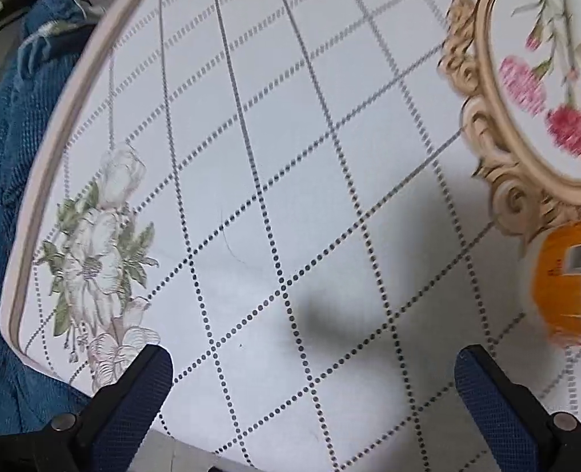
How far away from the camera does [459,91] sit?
0.219 m

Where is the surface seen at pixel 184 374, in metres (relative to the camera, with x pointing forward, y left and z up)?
(0.229, 0.076, -0.098)

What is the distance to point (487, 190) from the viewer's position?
0.677ft

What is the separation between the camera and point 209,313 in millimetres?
231

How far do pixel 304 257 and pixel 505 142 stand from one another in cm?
16.4

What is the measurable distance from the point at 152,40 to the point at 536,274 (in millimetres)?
368

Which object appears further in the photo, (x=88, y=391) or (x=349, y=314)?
(x=88, y=391)

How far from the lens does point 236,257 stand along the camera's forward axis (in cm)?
23.3

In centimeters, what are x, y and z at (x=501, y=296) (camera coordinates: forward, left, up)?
(19.5, -13.6, -3.9)

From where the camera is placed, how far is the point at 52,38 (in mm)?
576

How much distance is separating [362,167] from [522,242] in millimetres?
121

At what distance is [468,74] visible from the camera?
0.219 metres

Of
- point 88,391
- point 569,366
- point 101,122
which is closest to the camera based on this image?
point 569,366

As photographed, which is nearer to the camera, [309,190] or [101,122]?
[309,190]

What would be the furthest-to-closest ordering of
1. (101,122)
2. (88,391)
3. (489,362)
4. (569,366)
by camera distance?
1. (101,122)
2. (88,391)
3. (569,366)
4. (489,362)

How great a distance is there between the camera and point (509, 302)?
0.193m

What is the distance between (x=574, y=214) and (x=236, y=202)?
0.244 meters

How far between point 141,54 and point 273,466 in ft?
1.200

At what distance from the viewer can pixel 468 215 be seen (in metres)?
0.207

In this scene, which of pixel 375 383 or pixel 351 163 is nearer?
pixel 375 383

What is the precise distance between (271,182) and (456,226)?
4.96 inches

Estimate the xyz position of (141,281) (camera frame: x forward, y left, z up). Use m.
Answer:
(0.245, 0.112, -0.033)

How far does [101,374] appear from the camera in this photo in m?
0.241
